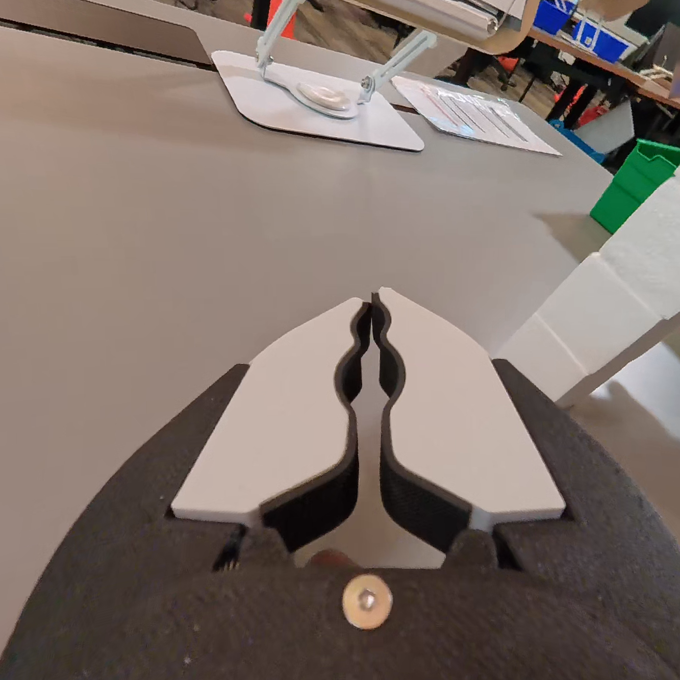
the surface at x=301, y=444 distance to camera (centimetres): 7.6
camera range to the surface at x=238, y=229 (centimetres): 28.6
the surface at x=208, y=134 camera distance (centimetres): 35.3
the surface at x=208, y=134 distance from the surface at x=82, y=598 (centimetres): 37.0
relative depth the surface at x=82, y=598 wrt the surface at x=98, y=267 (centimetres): -17.3
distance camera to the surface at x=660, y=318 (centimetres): 18.7
